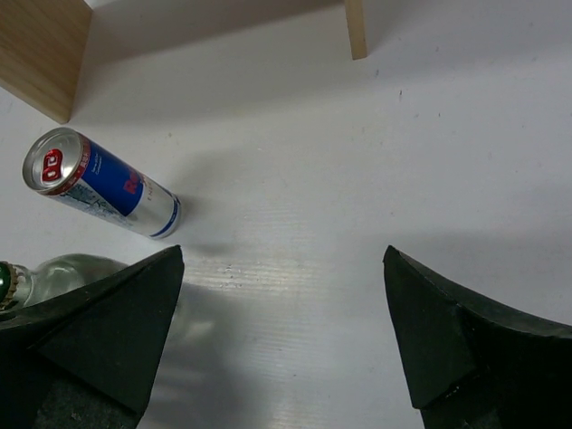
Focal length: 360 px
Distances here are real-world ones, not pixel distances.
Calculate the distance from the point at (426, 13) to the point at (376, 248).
approx 257 mm
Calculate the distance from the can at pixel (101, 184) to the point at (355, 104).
approx 241 mm
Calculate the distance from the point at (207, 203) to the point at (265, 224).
approx 69 mm
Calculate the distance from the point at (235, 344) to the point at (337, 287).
approx 102 mm
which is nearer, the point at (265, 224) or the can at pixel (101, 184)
That's the can at pixel (101, 184).
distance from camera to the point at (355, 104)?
Roughly 354 mm.
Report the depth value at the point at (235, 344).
Depth: 311 mm.
